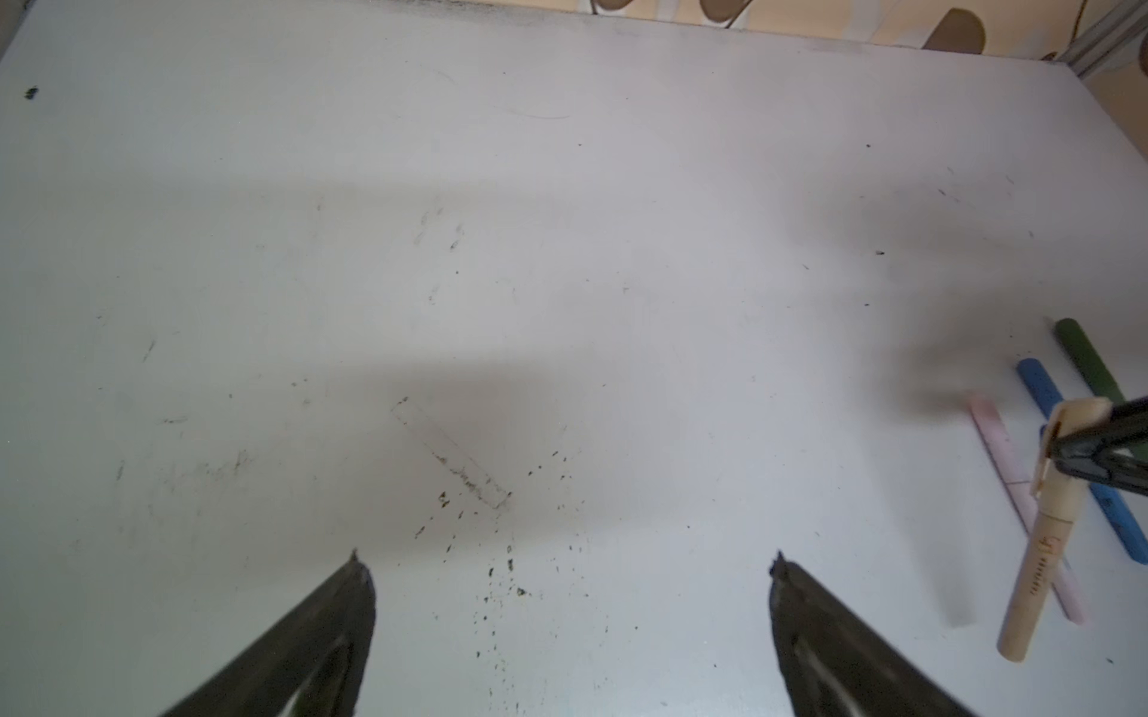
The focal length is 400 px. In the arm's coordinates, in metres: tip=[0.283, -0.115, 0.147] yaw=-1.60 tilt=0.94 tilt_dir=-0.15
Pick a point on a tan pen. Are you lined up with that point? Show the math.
Tan pen: pixel (1034, 573)
Spot straight below the gripper: (526, 579)
Gap right in the picture ≈ 0.247 m
Gap up in the picture ≈ 0.001 m
Picture right, in the arm's axes = (cos(yaw), sin(yaw)) = (cos(-1.60), sin(-1.60)) = (-0.029, -1.000)
Picture up, in the arm's axes = (-sin(yaw), cos(yaw)) = (1.000, -0.029)
Move = gap right · picture right + gap up · picture up = 0.247 · (-0.029, -1.000) + 0.001 · (1.000, -0.029) = (-0.006, -0.247) m
New position = tip + move = (0.283, -0.115) + (-0.006, -0.247) = (0.277, -0.362) m
Length of the move = √((-0.006)² + (-0.247)²) = 0.247 m
Lined up (within 0.02 m)? 0.247 ≥ 0.02, so no
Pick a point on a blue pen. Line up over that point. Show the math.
Blue pen: pixel (1042, 389)
Spot straight below the gripper: (526, 579)
Gap right in the picture ≈ 0.387 m
Gap up in the picture ≈ 0.117 m
Picture right, in the arm's axes = (cos(yaw), sin(yaw)) = (cos(-1.60), sin(-1.60)) = (-0.029, -1.000)
Picture up, in the arm's axes = (-sin(yaw), cos(yaw)) = (1.000, -0.029)
Move = gap right · picture right + gap up · picture up = 0.387 · (-0.029, -1.000) + 0.117 · (1.000, -0.029) = (0.106, -0.390) m
New position = tip + move = (0.283, -0.115) + (0.106, -0.390) = (0.389, -0.505) m
Length of the move = √(0.106² + (-0.390)²) = 0.404 m
Lined up to begin with (within 0.02 m)? 0.404 ≥ 0.02, so no
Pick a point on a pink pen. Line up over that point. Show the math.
Pink pen: pixel (986, 419)
Spot straight below the gripper: (526, 579)
Gap right in the picture ≈ 0.331 m
Gap up in the picture ≈ 0.095 m
Picture right, in the arm's axes = (cos(yaw), sin(yaw)) = (cos(-1.60), sin(-1.60)) = (-0.029, -1.000)
Picture up, in the arm's axes = (-sin(yaw), cos(yaw)) = (1.000, -0.029)
Move = gap right · picture right + gap up · picture up = 0.331 · (-0.029, -1.000) + 0.095 · (1.000, -0.029) = (0.085, -0.334) m
New position = tip + move = (0.283, -0.115) + (0.085, -0.334) = (0.368, -0.449) m
Length of the move = √(0.085² + (-0.334)²) = 0.345 m
Lined up to begin with (within 0.02 m)? 0.345 ≥ 0.02, so no
